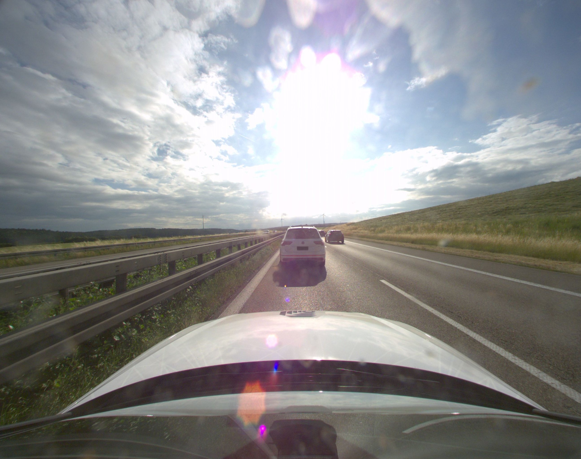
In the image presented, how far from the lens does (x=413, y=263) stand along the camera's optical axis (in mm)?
9428

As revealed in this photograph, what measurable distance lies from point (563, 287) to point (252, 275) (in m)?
8.39

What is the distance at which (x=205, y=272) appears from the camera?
204 inches

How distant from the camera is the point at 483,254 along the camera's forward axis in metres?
12.8

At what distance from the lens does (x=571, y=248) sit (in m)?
10.5

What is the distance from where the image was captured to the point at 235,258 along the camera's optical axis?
7.64 m

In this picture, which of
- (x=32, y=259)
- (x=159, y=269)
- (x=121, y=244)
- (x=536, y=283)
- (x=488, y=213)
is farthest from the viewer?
(x=488, y=213)

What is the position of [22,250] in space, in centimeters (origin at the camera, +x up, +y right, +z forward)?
(-133, -1613, 1288)

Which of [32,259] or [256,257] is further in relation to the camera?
[32,259]

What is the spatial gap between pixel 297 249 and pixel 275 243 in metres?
10.5

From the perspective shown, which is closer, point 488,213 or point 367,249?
point 367,249

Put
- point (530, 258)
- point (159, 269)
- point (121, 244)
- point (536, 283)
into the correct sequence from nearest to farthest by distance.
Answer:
point (159, 269) → point (536, 283) → point (530, 258) → point (121, 244)

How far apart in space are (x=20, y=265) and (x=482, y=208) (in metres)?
76.1

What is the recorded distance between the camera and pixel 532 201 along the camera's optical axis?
45.9 meters

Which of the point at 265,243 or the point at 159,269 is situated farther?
the point at 265,243

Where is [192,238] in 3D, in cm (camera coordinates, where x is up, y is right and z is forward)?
(-158, -1576, 3346)

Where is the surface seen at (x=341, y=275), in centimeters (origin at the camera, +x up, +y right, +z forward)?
(-155, 154, 722)

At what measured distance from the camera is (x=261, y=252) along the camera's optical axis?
476 inches

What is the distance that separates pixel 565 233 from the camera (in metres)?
18.4

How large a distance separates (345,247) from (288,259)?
11.1 metres

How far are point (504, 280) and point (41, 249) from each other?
24879 mm

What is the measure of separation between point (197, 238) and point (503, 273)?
36.1 meters

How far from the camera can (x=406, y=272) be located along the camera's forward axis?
7.36 m
